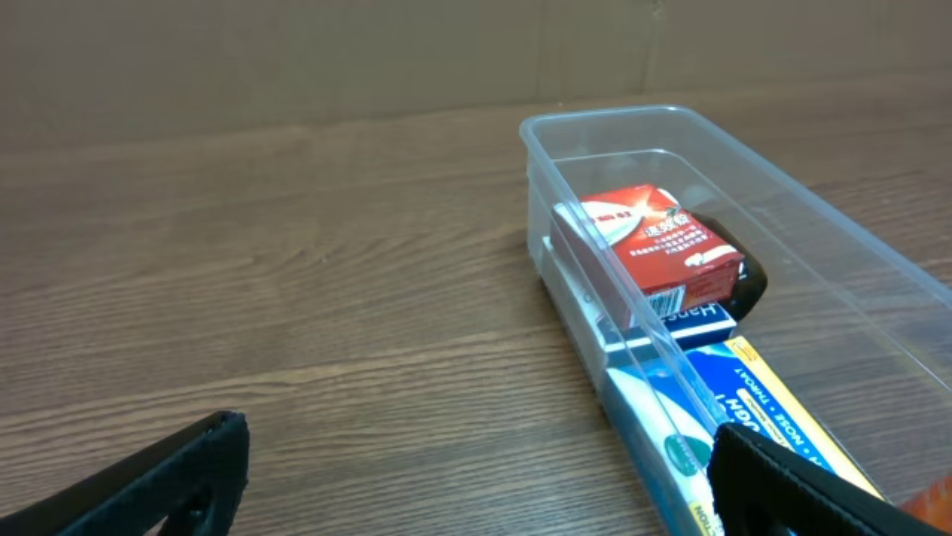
**Question:** How far left or right of the fingertips is the container at (655,125)? Answer in centimeters.
**Answer:** right 12.8 centimeters

**Question:** What's the forward offset of the container at (655,125) from the fingertips along the tool axis? Answer in centimeters.
**Answer:** 28.9 centimeters

**Question:** In 3D, how far are the fingertips from the red box at (655,246)? Answer in centimeters.
**Answer:** 19.8 centimeters

**Question:** In the wrist camera's image, what's the vertical gap between the container at (655,125) and the gripper's pointing direction? Answer in centimeters.
**Answer:** up 1.2 centimeters

